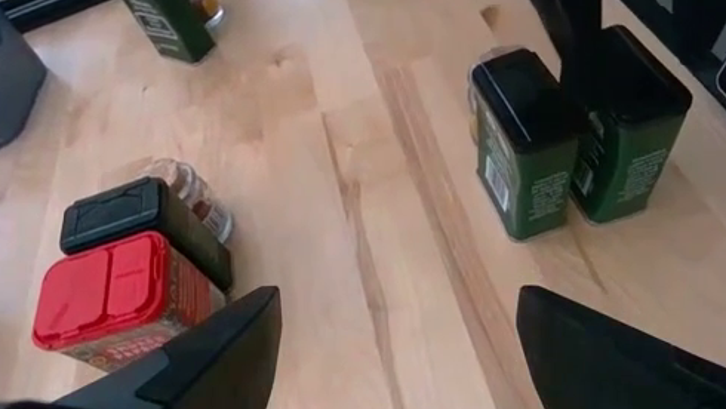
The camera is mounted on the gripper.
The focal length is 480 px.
The distance from the surface at (x=457, y=363) to the surface at (x=408, y=304) is 41 millimeters.
From the viewpoint, the surface at (x=711, y=55) is farther than the surface at (x=408, y=304) by approximately 48 millimeters.
The camera is separated from the surface at (x=12, y=51) by 461 millimeters.
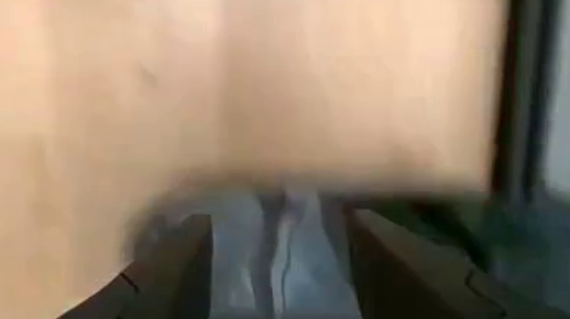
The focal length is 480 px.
The distance from the surface at (x=563, y=94) to the surface at (x=522, y=52) is 33 millimeters.
The camera is separated from the surface at (x=522, y=52) by 281 millimeters.
